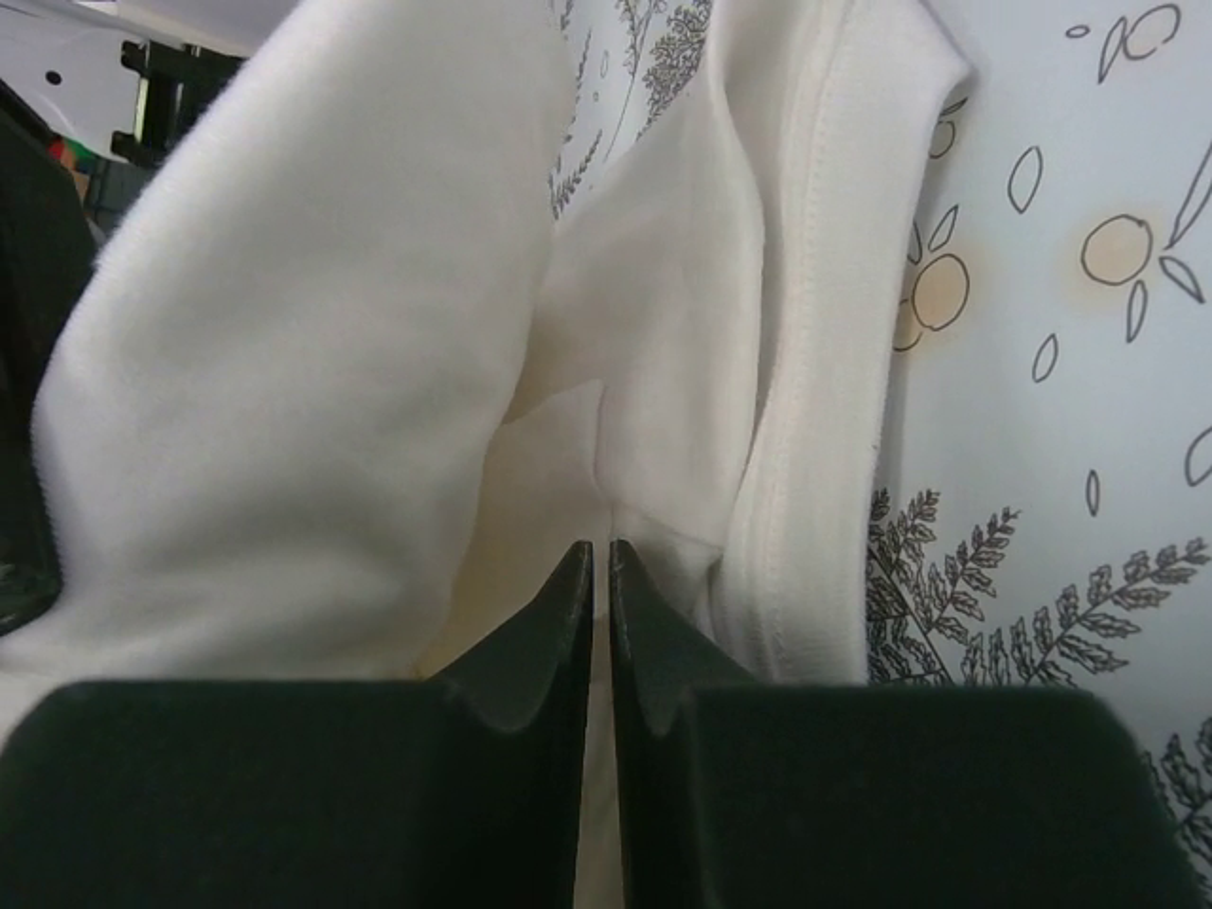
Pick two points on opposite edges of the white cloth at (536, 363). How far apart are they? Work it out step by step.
Physical size ≈ 10.7 cm
Edge pixels: (53, 363), (887, 363)
Size in the image = 887 − 53 = 834 px
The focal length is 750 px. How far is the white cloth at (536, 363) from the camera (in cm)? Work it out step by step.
Depth = focal length × physical size / size in the image = 750 × 10.7 / 834 = 9.6 cm
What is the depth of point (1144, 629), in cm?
8.1
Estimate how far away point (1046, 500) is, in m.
0.092
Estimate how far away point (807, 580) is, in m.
0.117
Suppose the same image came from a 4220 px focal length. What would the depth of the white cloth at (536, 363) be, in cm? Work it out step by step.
Depth = focal length × physical size / size in the image = 4220 × 10.7 / 834 = 54.1 cm
